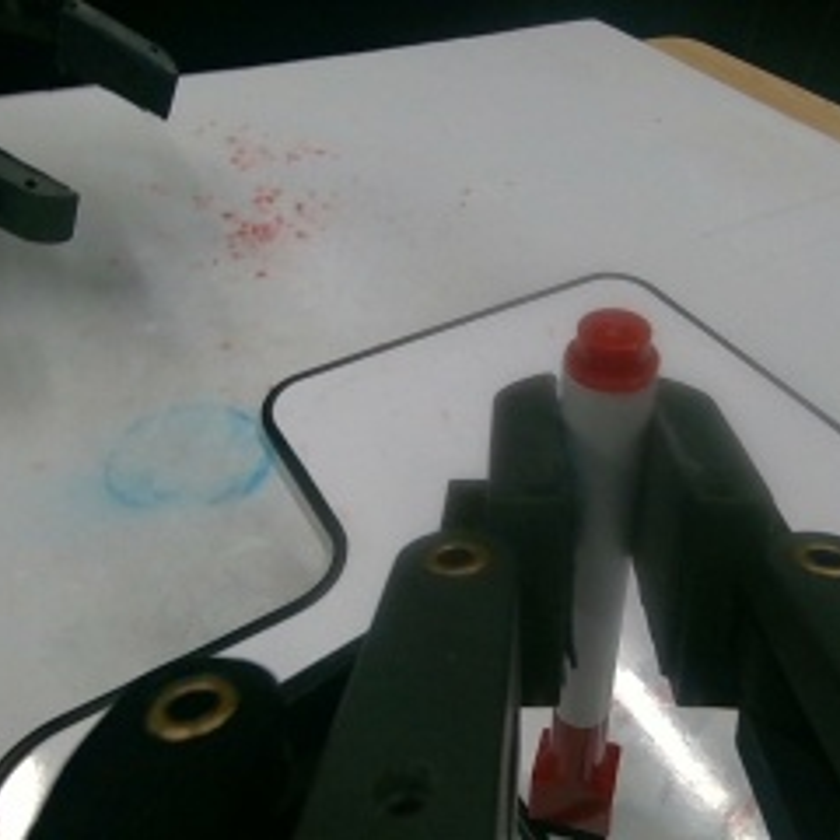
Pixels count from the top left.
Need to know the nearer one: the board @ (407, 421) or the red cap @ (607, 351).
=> red cap
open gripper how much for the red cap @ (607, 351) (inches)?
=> 0.4
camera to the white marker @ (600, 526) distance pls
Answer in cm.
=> 9.5
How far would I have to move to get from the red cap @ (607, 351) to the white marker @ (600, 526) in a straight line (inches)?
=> 0.9
